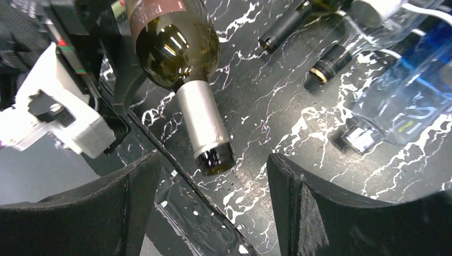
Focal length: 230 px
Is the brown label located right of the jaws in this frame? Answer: No
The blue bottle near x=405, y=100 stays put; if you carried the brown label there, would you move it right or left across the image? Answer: Right
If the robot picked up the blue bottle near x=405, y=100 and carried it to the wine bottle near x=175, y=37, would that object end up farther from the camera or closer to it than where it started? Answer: Closer
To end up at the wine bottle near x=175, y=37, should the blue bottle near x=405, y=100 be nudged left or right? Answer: Left
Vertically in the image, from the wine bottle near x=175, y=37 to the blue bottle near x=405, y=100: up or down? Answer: Down
